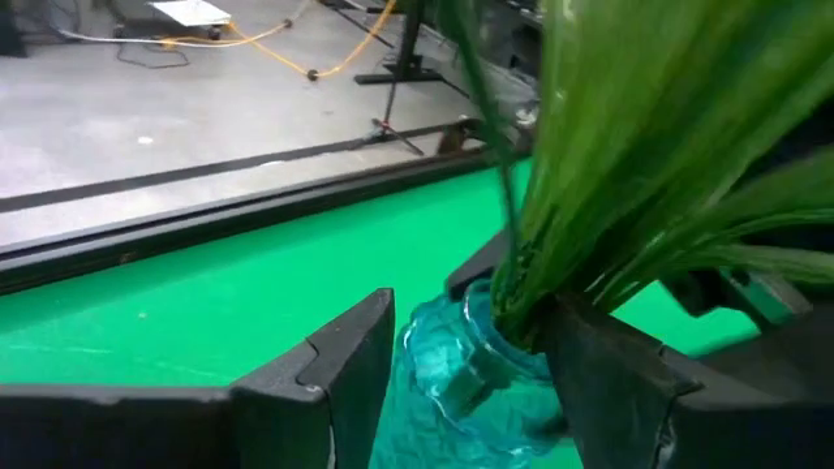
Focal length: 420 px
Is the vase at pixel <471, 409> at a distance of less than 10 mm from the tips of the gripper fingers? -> no
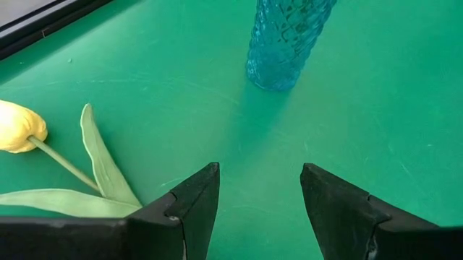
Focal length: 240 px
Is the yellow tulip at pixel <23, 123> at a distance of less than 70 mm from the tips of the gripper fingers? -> no
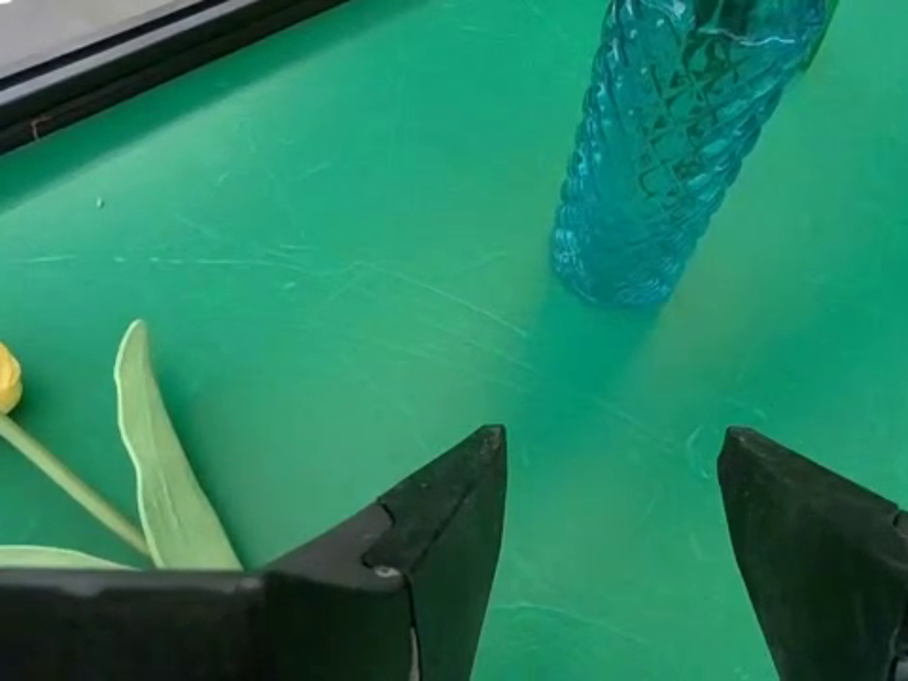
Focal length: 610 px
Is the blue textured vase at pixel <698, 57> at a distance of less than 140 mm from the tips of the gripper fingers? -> yes
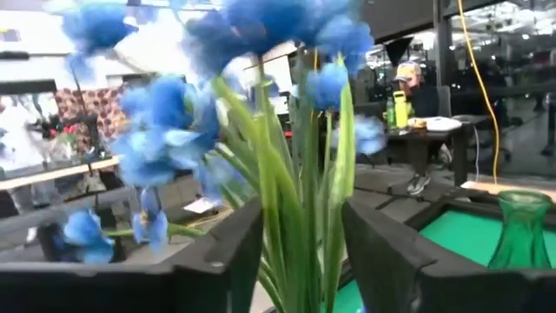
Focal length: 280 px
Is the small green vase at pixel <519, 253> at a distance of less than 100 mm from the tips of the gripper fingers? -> no
